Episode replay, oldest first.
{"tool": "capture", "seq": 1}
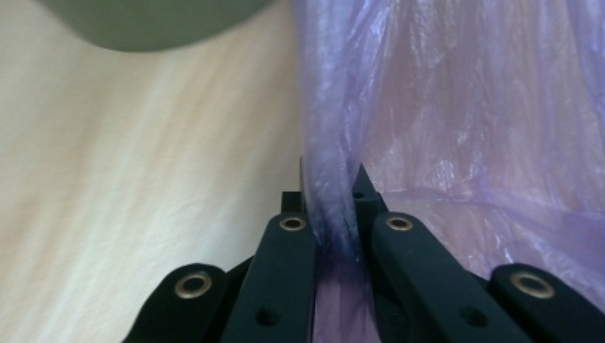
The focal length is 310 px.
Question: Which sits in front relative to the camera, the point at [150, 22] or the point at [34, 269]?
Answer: point at [34, 269]

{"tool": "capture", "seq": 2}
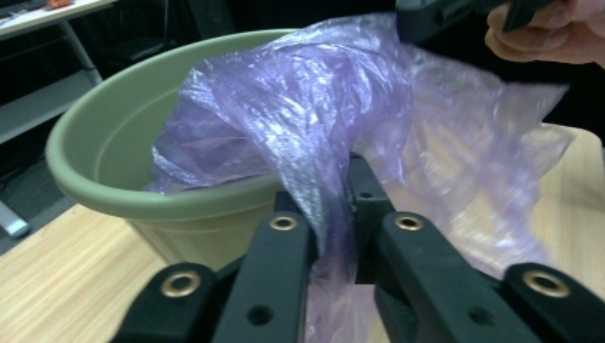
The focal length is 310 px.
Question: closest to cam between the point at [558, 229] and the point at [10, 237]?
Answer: point at [558, 229]

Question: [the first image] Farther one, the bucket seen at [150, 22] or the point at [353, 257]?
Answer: bucket seen at [150, 22]

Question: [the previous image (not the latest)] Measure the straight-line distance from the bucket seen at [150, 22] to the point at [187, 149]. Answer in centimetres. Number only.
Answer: 6.3

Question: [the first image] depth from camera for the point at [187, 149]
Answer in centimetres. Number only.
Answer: 13.1

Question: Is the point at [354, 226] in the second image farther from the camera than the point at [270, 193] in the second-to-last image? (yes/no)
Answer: no

